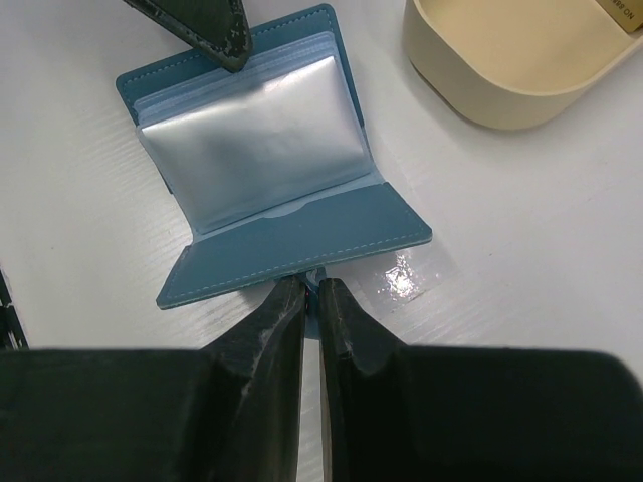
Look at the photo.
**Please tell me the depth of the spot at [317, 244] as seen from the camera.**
About 150 mm

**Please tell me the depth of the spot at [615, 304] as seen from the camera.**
About 192 mm

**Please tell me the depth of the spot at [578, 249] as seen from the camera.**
About 196 mm

